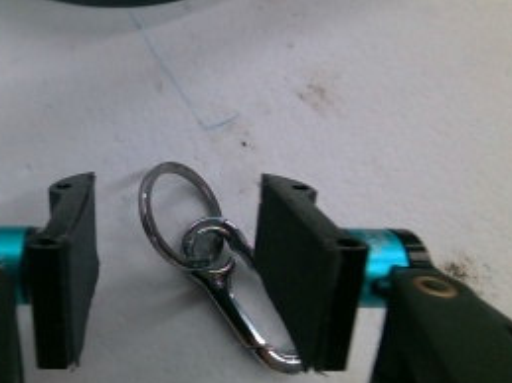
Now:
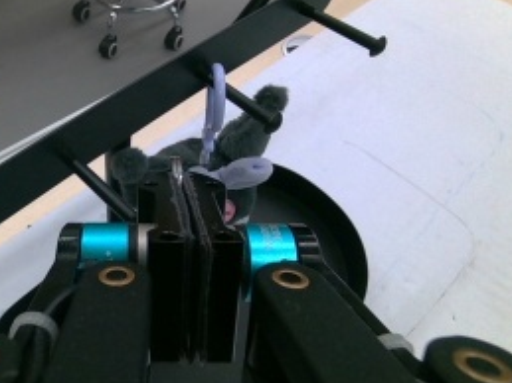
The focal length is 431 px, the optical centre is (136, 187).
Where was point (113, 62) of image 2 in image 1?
out of view
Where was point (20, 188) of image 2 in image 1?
moved
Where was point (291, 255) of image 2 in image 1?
on the gripper
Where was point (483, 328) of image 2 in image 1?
out of view
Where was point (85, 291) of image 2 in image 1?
on the gripper
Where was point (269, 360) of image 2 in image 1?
on the gripper
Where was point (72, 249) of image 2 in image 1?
on the gripper
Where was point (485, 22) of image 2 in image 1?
out of view
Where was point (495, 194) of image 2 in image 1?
out of view
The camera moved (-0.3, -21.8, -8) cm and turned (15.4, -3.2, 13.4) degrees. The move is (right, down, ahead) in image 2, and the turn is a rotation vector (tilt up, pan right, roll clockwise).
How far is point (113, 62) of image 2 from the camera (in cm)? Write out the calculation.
Same point in image 1: out of view, so can't triangulate
Depth ≈ 140.3 cm
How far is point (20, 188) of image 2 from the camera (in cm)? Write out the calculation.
Same point in image 1: it moved, so can't triangulate
Depth ≈ 14.8 cm
